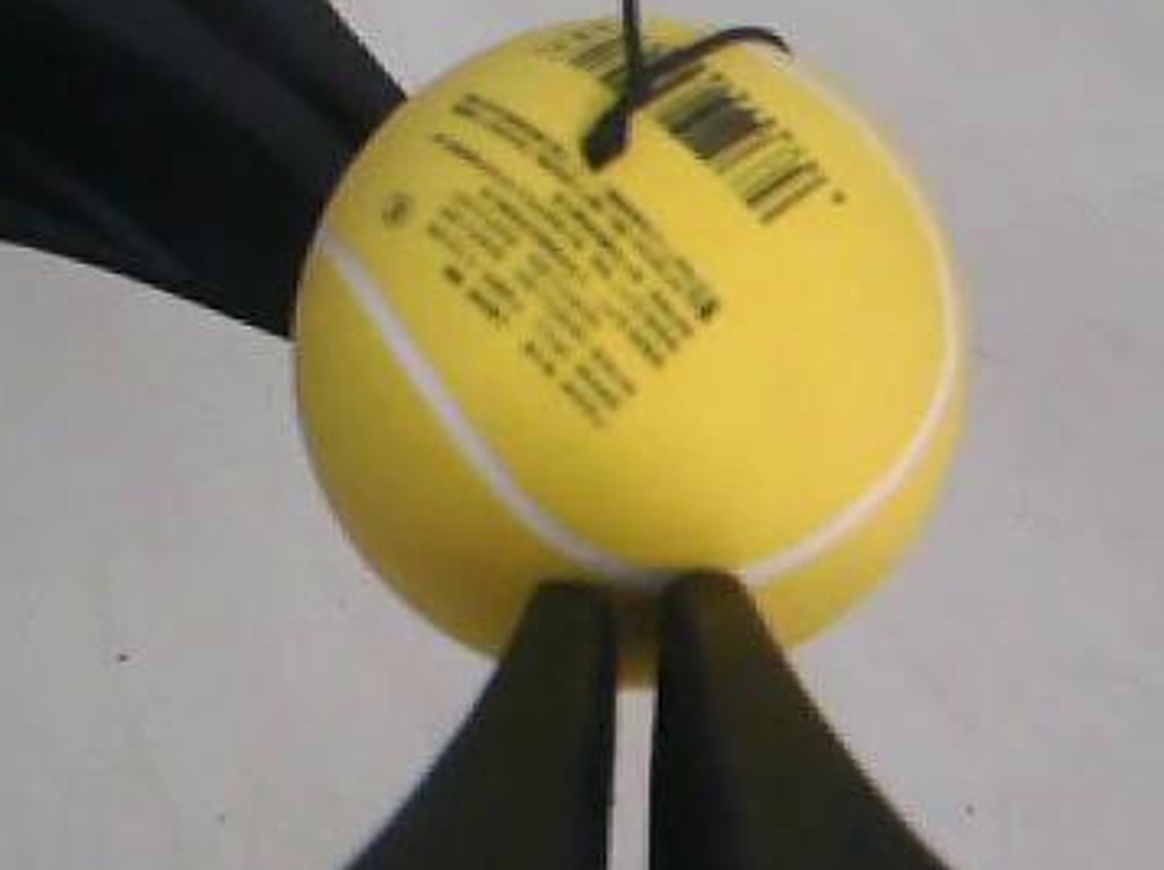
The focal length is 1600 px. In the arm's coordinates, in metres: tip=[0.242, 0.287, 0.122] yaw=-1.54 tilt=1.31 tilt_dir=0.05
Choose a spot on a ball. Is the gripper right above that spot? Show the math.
Ball: pixel (647, 366)
Spot straight below the gripper: (630, 690)
Gap right in the image ~ 0.002 m
Gap up in the image ~ 0.010 m
Image right, in the arm's axes = (cos(yaw), sin(yaw)) = (cos(-1.54), sin(-1.54)) = (0.031, -1.000)
Image up, in the arm's axes = (-sin(yaw), cos(yaw)) = (1.000, 0.031)
Move = gap right * image right + gap up * image up = 0.002 * (0.031, -1.000) + 0.010 * (1.000, 0.031) = (0.010, -0.002) m
Goal = tip + move = (0.242, 0.287) + (0.010, -0.002) = (0.252, 0.285) m
Length of the move = sqrt(0.010**2 + (-0.002)**2) = 0.010 m
Lined up (within 0.02 m)? 0.010 < 0.02, so yes
